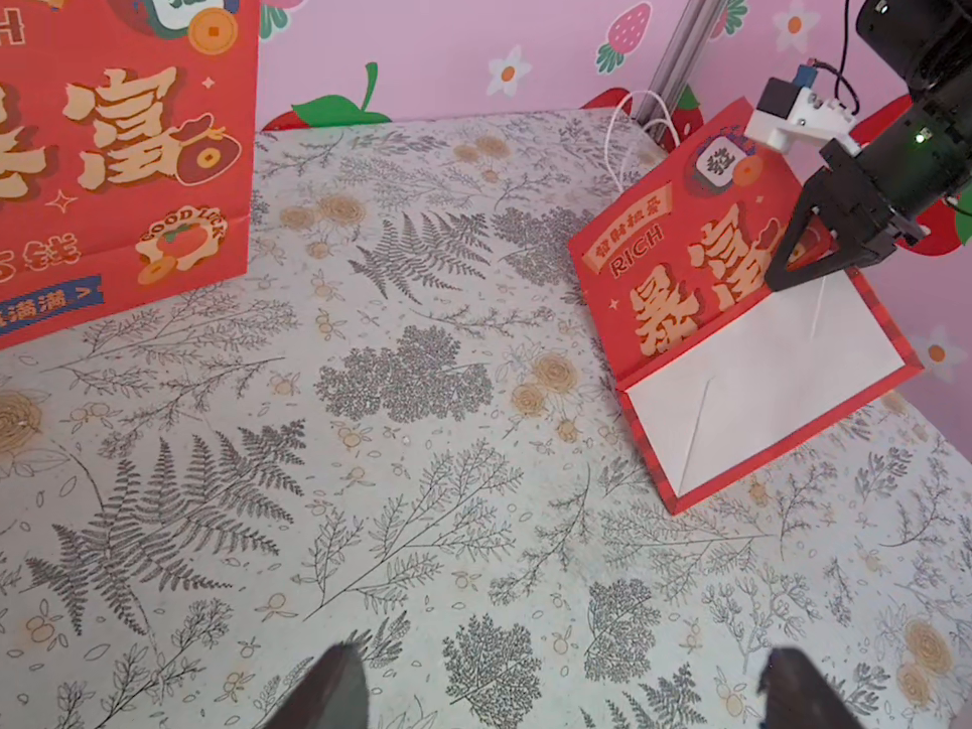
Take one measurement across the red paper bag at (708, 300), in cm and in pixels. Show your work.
True span ≈ 24.8 cm
Edges: (635, 185), (799, 444)
Span in the image = √((799 - 635)² + (444 - 185)²) = 307 px
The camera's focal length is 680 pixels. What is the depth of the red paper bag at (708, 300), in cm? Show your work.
Distance = focal length · true span / span in the image = 680 · 24.8 / 307 = 54.9 cm
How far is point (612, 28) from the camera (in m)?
0.837
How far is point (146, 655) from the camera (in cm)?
33.8
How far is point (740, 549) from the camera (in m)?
0.508
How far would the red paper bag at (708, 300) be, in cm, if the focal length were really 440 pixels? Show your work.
Distance = focal length · true span / span in the image = 440 · 24.8 / 307 = 35.5 cm
